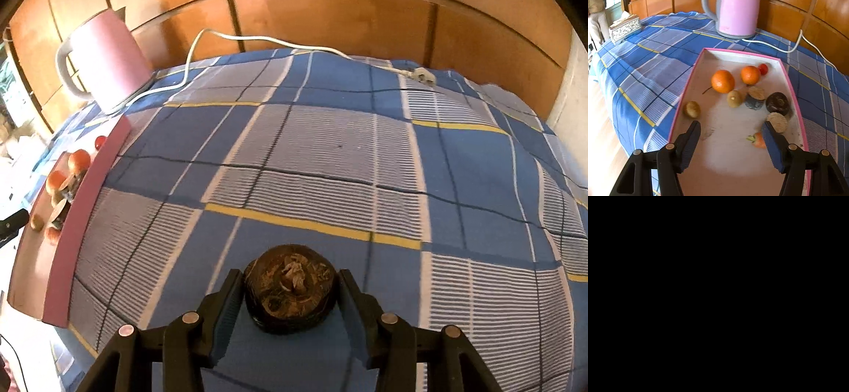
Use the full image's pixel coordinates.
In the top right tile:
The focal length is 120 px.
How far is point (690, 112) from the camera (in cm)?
16.1
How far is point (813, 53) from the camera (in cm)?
40.4
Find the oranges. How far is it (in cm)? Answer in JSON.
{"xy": [723, 81], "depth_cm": 19.2}
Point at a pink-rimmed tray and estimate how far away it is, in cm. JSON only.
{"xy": [787, 80], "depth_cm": 22.5}
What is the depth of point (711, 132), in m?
0.168
